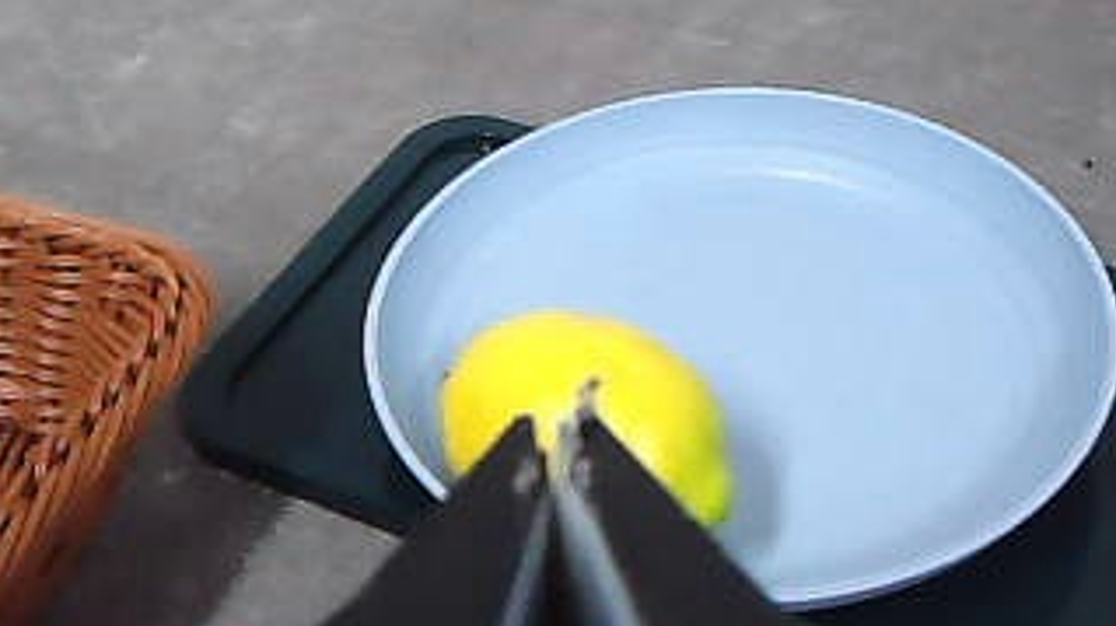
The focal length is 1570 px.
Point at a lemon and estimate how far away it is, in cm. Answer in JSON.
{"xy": [638, 396], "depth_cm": 36.3}
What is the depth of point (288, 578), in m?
0.404
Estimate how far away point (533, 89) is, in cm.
57.1
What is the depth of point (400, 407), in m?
0.411
